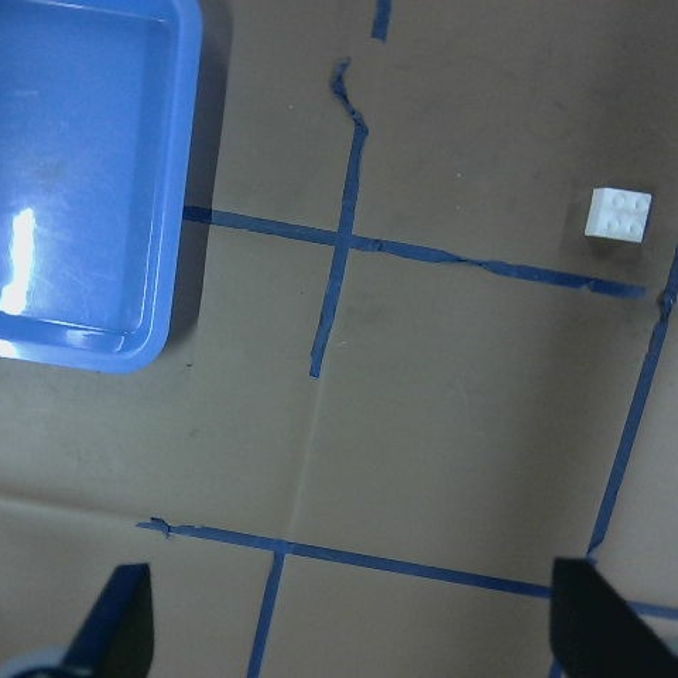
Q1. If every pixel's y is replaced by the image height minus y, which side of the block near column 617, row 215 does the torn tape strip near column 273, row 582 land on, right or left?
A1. left

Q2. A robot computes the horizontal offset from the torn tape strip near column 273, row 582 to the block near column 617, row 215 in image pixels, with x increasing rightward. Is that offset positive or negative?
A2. positive

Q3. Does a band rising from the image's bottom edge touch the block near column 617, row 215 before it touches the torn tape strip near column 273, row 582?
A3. no

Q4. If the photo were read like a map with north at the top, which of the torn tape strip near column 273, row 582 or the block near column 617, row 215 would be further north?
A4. the block

